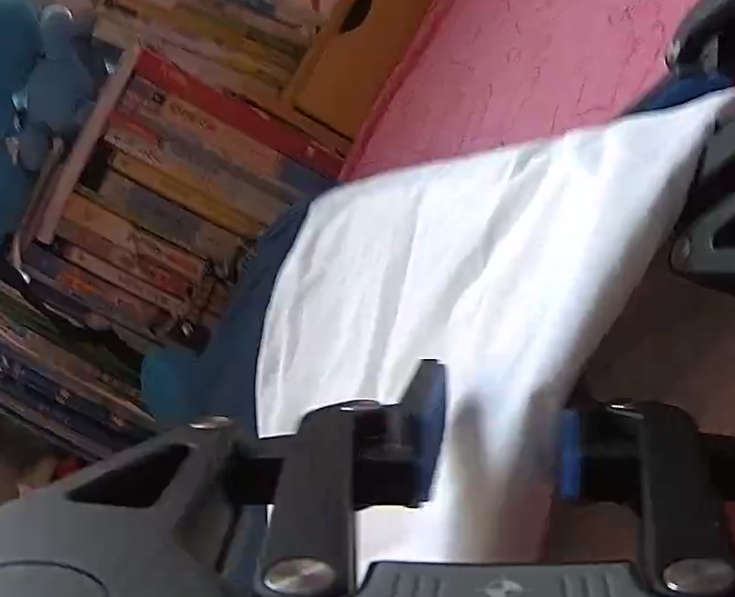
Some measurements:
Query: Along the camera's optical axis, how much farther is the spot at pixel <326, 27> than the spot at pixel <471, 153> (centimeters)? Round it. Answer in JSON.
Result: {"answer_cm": 22}
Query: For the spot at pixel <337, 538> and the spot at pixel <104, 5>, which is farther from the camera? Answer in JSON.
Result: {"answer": "spot at pixel <104, 5>"}
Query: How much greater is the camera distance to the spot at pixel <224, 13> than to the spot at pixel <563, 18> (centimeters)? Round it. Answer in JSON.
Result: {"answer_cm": 28}
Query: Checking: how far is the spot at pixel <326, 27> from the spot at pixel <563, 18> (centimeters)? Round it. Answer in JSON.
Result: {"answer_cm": 31}
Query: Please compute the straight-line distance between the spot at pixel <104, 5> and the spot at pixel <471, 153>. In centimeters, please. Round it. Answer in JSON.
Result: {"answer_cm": 45}
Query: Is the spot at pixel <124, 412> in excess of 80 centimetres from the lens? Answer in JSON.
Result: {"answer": false}
